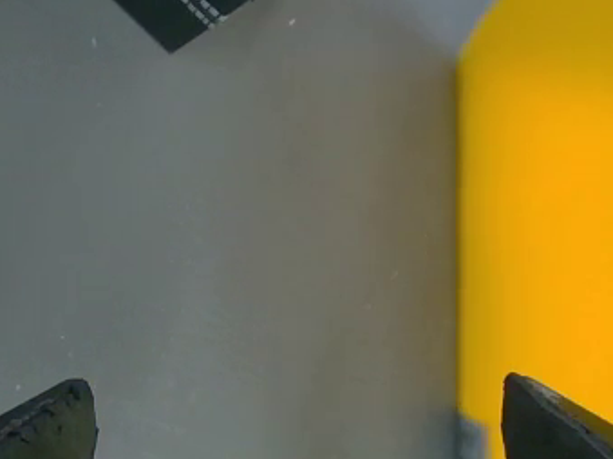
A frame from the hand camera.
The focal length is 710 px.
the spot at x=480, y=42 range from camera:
0.427m.
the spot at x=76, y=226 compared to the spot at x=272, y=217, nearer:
The spot at x=76, y=226.
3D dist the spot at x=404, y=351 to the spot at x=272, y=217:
0.118m.
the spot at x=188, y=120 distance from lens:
0.350m.
